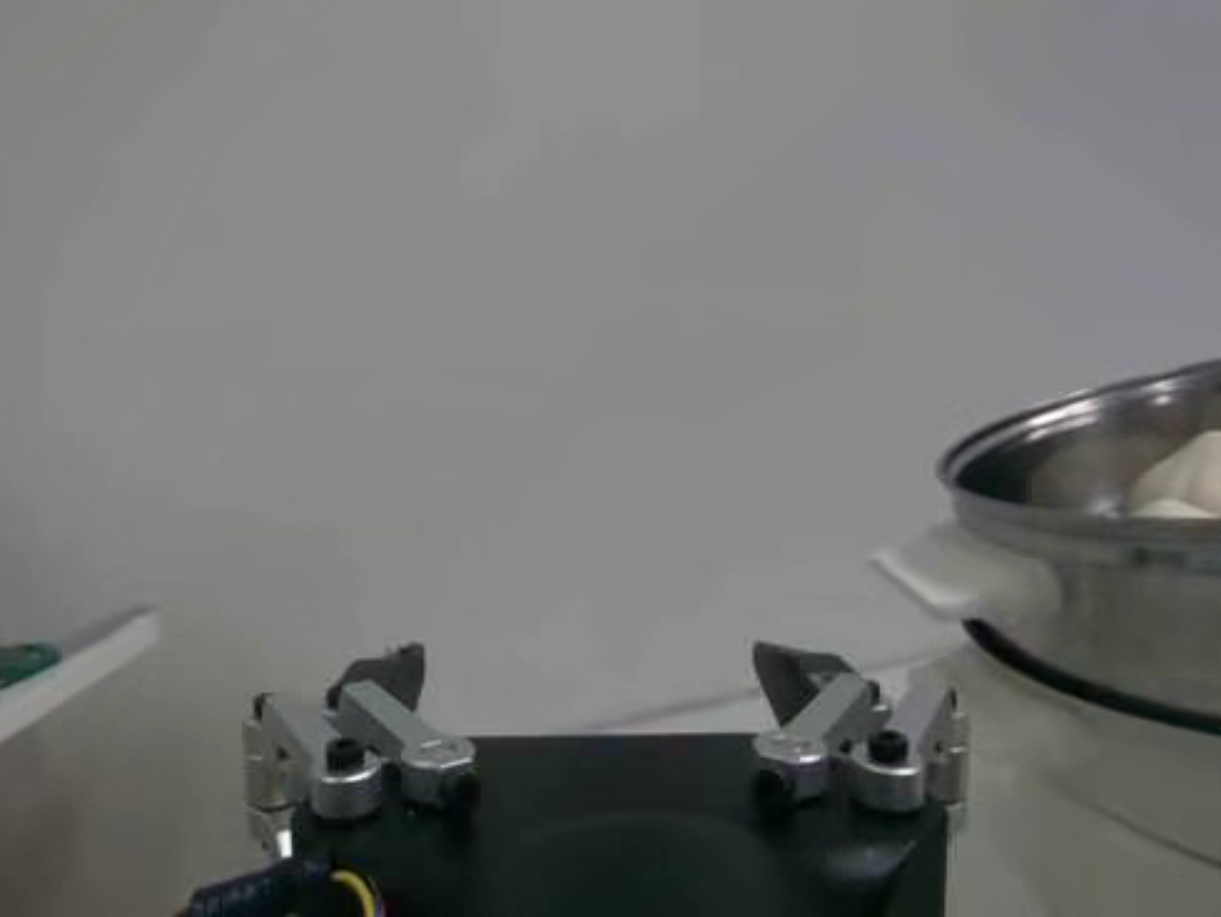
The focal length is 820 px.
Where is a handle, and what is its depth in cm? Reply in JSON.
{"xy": [965, 576], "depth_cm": 32.4}
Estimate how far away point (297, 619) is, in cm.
72.2
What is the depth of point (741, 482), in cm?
67.2
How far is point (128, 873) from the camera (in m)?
0.78
